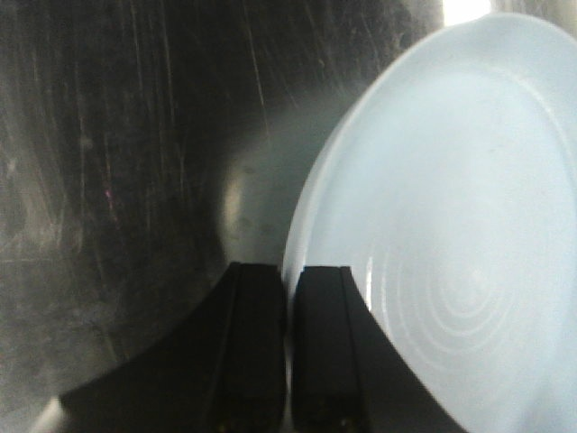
Query: Estimate how far from the lens the plate at pixel (451,226) is. (Unit: millimetres)
Result: 164 millimeters
Query: Determine the distance from point (128,135) to the plate at pixel (451,226). (Unit: millimetres)
Result: 120 millimeters
Query: Find the distance between point (128,135) and the camera. (Unit: millimetres)
Result: 154 millimeters
Query: Find the real distance, not the image one, between point (37,200) and point (499,239). (Unit: millimetres)
Result: 166 millimeters
Query: Looking at this photo, is point (497,158) or point (37,200) farther from where the picture was taken?
Result: point (497,158)
